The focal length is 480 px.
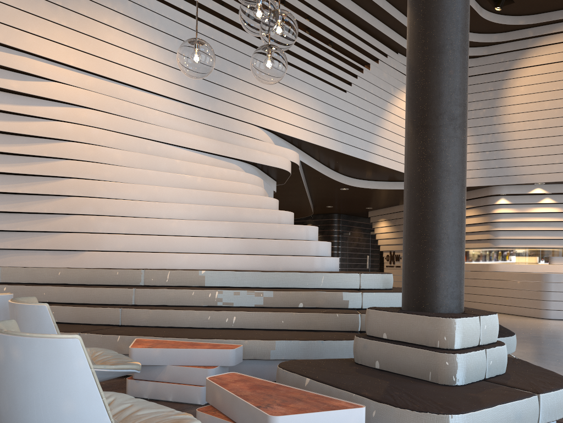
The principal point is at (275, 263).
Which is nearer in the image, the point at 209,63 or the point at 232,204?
the point at 209,63

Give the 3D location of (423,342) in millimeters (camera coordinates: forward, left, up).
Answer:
(2737, -834, -444)

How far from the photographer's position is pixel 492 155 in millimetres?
10059

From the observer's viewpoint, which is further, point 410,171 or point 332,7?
point 332,7

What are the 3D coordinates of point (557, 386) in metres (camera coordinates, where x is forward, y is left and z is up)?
(2.62, -1.52, -0.66)

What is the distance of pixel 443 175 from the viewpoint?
2886 mm

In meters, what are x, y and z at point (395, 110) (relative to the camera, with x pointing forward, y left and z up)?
(9.53, -2.35, 3.02)

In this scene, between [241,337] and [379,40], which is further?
[379,40]

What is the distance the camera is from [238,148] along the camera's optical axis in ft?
20.7

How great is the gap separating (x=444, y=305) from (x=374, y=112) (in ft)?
22.5

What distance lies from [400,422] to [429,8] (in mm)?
2391

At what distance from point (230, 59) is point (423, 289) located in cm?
463

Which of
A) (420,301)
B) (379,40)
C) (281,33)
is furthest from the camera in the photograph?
(379,40)

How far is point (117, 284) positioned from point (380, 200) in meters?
9.24

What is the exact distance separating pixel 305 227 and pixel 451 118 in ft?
9.17

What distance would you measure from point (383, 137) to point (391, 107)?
2.22ft

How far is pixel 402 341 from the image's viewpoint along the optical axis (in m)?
2.87

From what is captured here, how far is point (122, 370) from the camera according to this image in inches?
106

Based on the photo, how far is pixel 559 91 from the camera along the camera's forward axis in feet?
31.1

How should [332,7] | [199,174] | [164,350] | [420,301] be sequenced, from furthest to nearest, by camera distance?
[332,7], [199,174], [164,350], [420,301]

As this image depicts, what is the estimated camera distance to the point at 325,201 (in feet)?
43.0

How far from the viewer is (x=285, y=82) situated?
709cm

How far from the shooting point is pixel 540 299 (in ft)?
31.7
